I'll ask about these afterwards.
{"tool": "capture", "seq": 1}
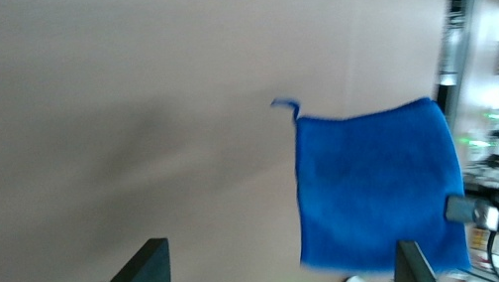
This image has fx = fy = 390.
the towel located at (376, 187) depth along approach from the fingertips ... 181 millimeters.
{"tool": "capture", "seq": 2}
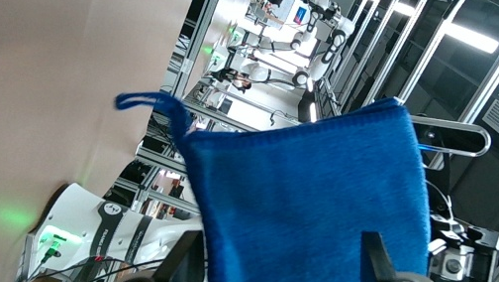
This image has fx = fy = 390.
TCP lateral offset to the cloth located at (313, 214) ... Right: 13 millimeters.
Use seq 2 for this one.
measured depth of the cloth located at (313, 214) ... 166 millimeters.
